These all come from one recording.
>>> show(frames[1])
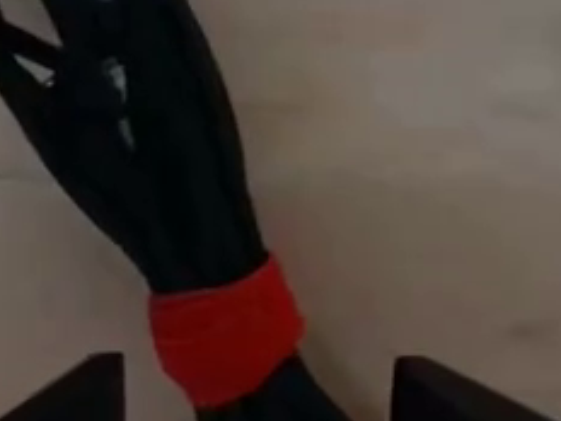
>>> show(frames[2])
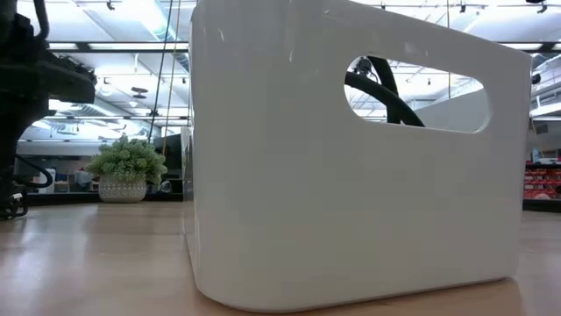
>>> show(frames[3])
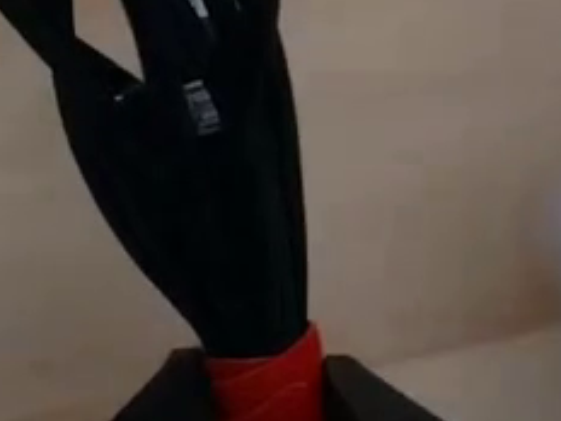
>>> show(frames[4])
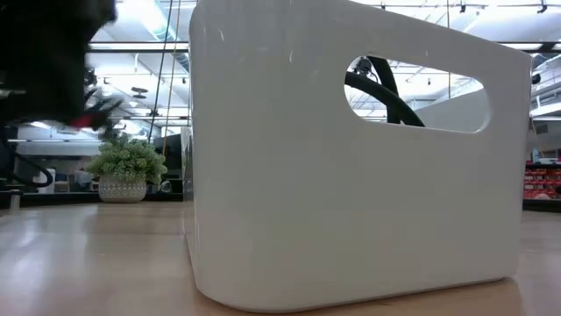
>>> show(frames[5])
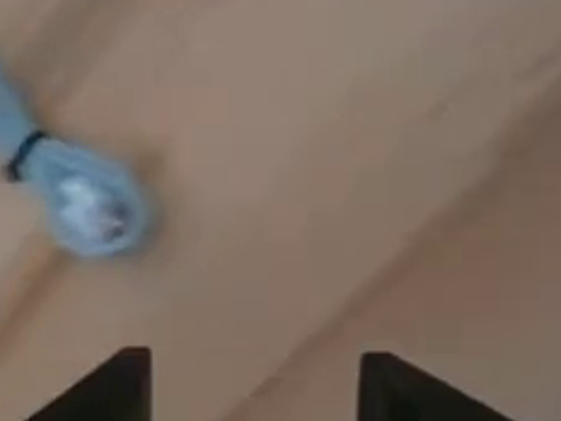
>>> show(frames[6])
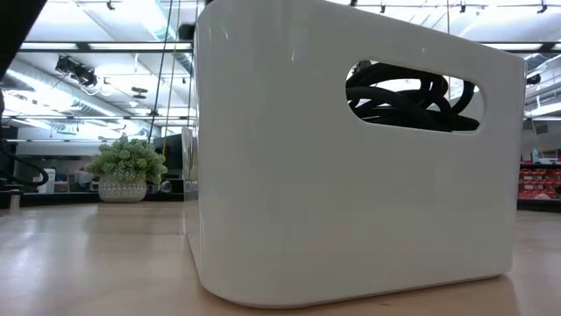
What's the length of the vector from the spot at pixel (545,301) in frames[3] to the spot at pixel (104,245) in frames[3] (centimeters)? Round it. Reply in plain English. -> The segment joining the spot at pixel (545,301) in frames[3] and the spot at pixel (104,245) in frames[3] has a length of 12 cm.
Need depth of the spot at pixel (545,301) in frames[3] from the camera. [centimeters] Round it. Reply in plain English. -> The range from the camera to the spot at pixel (545,301) in frames[3] is 22 cm.
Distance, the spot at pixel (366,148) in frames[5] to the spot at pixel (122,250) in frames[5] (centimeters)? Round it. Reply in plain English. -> A string stretched from the spot at pixel (366,148) in frames[5] to the spot at pixel (122,250) in frames[5] would measure 9 cm.
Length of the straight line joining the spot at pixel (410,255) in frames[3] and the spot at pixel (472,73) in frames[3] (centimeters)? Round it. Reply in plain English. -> The spot at pixel (410,255) in frames[3] and the spot at pixel (472,73) in frames[3] are 5 cm apart.
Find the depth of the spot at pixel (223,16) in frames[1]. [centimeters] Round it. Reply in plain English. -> The spot at pixel (223,16) in frames[1] appears at a camera distance of 14 cm.
